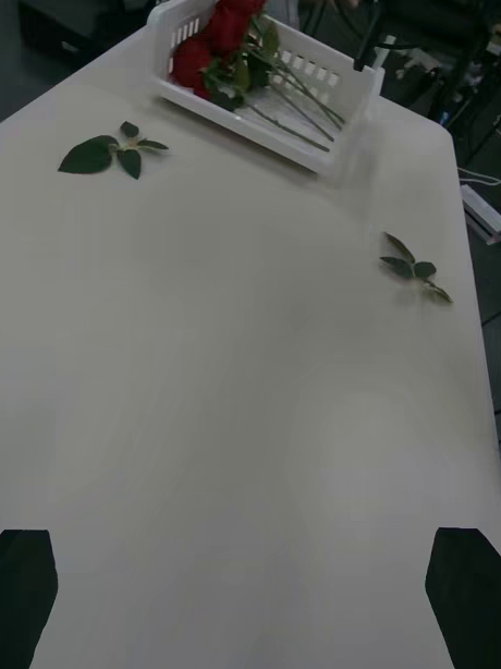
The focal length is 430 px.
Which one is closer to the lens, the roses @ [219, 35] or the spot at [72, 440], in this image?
spot at [72, 440]
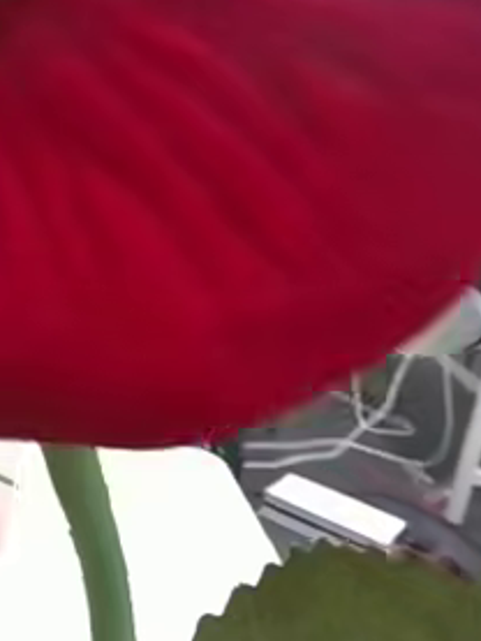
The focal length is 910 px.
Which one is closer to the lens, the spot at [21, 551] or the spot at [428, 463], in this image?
spot at [21, 551]
